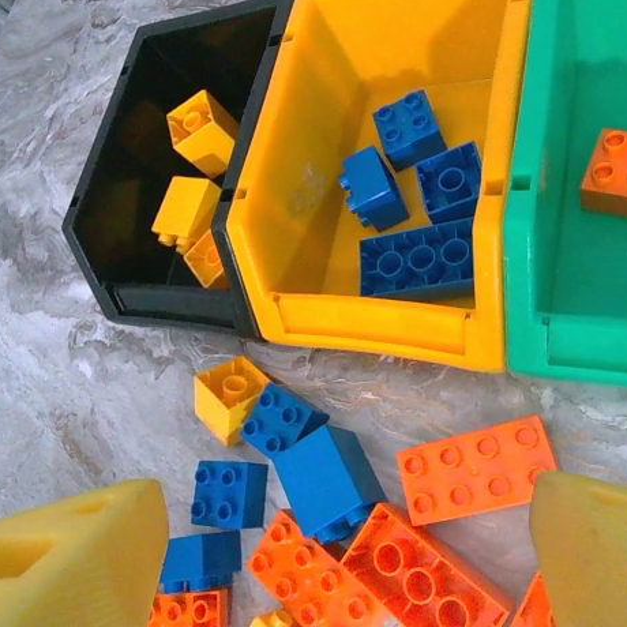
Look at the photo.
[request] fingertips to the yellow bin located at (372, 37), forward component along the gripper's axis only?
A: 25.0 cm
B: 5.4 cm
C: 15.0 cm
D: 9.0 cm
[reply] A
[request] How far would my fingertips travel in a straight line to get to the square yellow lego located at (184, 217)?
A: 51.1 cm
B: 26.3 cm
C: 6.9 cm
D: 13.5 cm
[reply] B
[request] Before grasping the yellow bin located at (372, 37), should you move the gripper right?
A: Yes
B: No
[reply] A
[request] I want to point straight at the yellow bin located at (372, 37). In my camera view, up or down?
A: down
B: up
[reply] B
